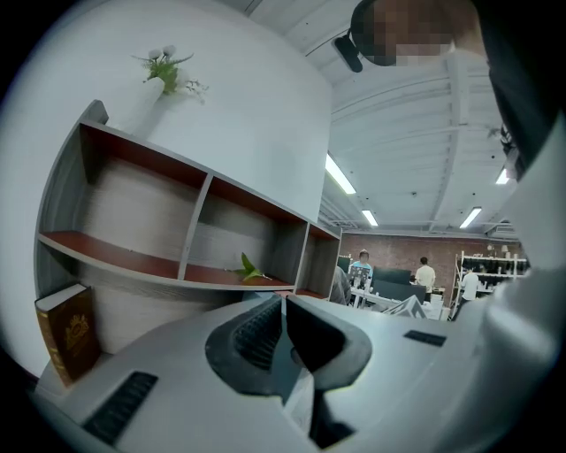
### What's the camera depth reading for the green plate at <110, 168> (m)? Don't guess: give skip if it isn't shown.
skip

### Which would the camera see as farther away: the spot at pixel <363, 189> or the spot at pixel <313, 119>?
spot at pixel <363, 189>

